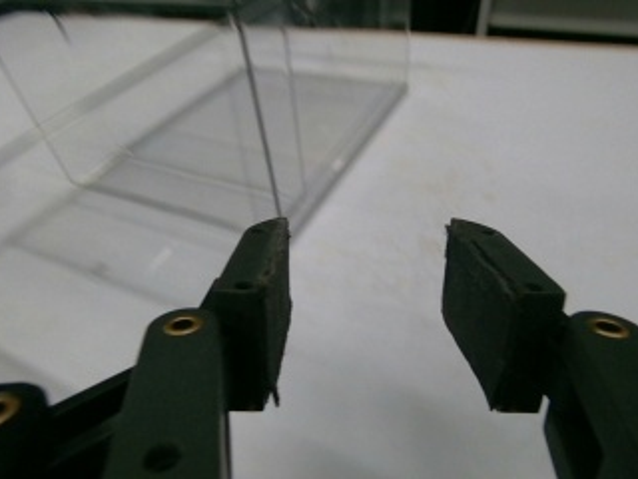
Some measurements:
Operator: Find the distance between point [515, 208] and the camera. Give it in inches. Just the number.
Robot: 8.9
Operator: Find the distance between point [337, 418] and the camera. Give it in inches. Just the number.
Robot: 6.1
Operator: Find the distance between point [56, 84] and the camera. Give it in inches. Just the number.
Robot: 9.1
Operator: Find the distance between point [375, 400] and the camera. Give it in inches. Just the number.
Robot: 6.3
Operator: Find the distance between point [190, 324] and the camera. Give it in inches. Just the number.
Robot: 2.8
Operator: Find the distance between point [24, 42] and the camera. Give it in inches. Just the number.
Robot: 8.4
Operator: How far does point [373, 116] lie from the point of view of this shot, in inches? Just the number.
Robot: 11.6
